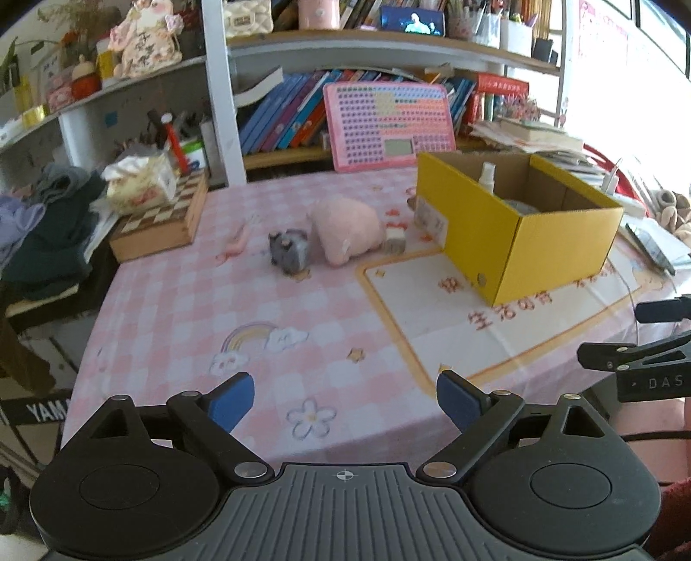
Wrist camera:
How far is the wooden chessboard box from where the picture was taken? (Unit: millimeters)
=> About 441 millimetres from the camera.
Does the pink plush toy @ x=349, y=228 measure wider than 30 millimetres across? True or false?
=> true
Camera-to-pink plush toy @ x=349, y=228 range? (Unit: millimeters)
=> Its depth is about 372 millimetres.
